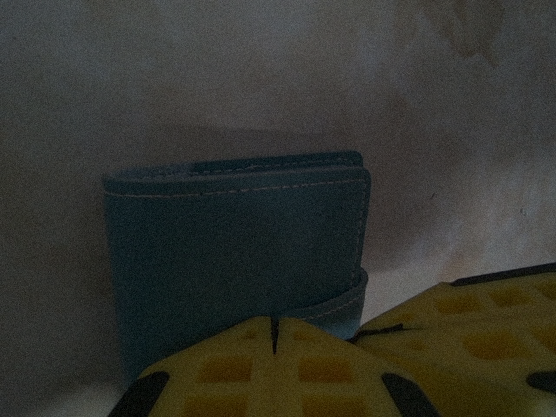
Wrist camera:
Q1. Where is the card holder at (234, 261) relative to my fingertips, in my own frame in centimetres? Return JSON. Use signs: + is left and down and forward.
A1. {"left_cm": 1.0, "down_cm": -2.4, "forward_cm": 0.0}

